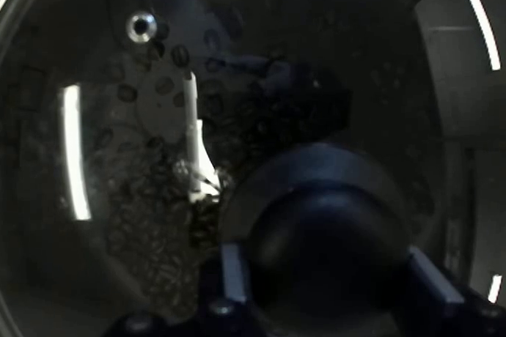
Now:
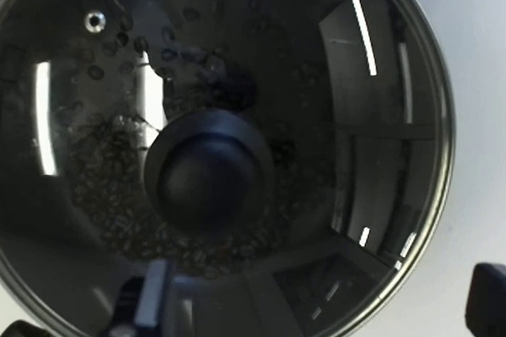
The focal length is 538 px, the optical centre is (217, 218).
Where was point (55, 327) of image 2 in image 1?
out of view
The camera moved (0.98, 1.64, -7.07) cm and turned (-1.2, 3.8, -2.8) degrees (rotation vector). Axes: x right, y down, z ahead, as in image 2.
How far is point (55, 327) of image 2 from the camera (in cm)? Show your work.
In image 1: out of view, so can't triangulate
Depth by eye ≈ 29.5 cm
